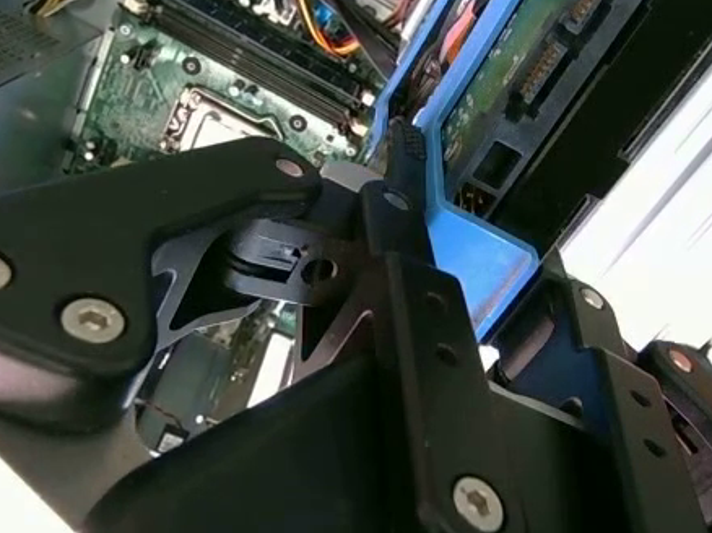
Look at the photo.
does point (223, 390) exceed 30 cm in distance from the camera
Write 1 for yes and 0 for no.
1
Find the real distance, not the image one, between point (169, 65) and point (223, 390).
21.5 cm.
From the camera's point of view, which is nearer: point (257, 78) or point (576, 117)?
Point (576, 117).
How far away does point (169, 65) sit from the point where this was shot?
41.2 cm.
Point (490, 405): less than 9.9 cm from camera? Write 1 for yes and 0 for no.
1
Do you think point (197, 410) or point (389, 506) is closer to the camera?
Point (389, 506).
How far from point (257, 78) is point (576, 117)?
30.8 cm.
